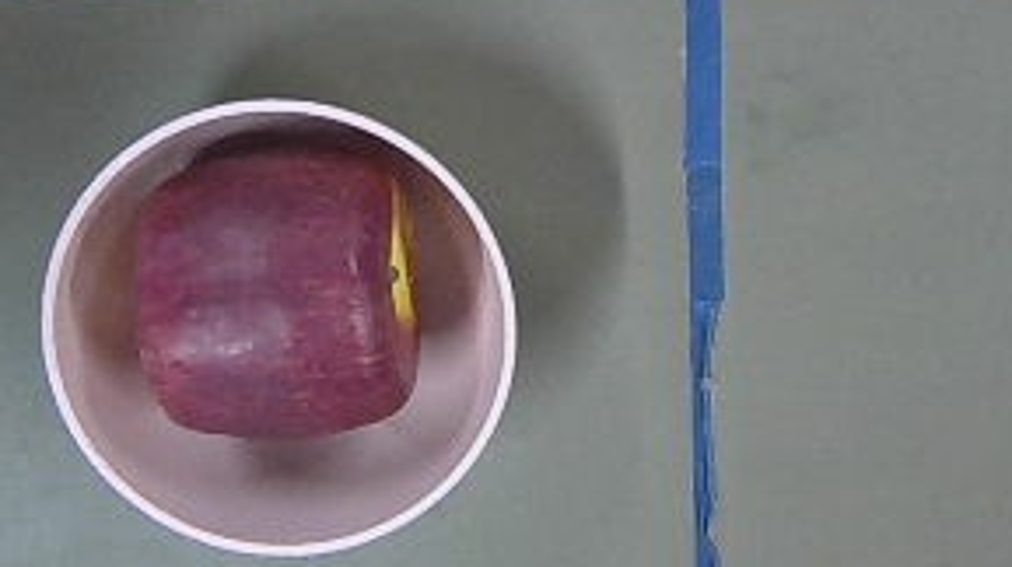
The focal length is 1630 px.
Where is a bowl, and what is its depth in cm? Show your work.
Pixel: (229, 491)
Edges: (43, 327), (513, 327)
Apparent size = 513 - 43 = 470 px
Physical size ≈ 11.8 cm
Depth = focal length · physical size / apparent size = 1630 · 11.8 / 470 = 40.9 cm
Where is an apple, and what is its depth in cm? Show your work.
Pixel: (274, 253)
Edges: (278, 148), (278, 435)
Apparent size = 435 - 148 = 287 px
Physical size ≈ 7.2 cm
Depth = focal length · physical size / apparent size = 1630 · 7.2 / 287 = 40.9 cm
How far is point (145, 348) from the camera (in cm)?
40.2
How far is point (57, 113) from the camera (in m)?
0.456
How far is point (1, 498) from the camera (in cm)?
47.3
